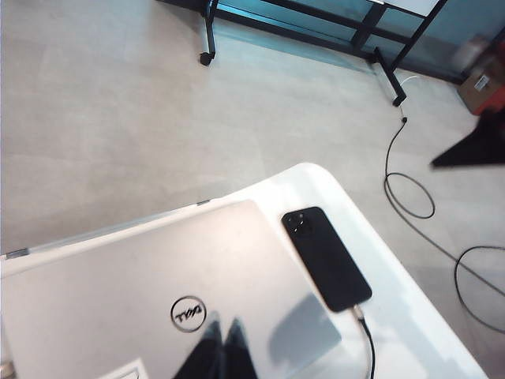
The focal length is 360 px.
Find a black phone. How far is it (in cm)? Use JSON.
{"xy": [325, 257], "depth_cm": 53.0}
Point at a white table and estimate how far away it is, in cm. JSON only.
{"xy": [409, 332], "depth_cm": 51.6}
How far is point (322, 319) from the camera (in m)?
0.458
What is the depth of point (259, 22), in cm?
225.2
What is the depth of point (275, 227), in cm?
54.2
